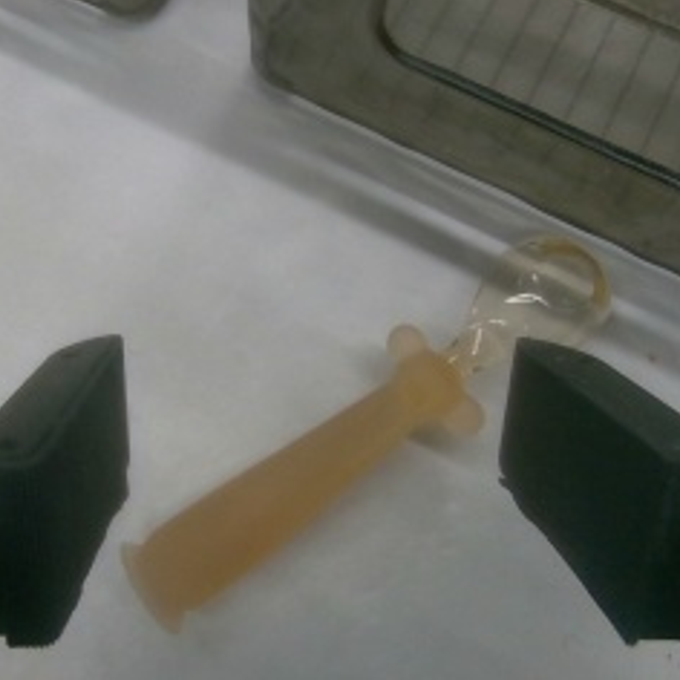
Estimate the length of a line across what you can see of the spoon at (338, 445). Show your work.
Physical size ≈ 12.9 cm
Edge pixels: (133, 586), (600, 268)
Apparent size = √((600 − 133)² + (586 − 268)²) = 565 px
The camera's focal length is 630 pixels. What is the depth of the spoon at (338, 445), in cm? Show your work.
Depth = focal length × physical size ÷ apparent size = 630 × 12.9 ÷ 565 = 14.4 cm
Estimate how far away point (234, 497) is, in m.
0.132
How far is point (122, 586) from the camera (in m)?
0.138
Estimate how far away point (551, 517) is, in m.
0.084
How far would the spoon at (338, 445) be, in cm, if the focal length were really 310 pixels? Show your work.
Depth = focal length × physical size ÷ apparent size = 310 × 12.9 ÷ 565 = 7.1 cm
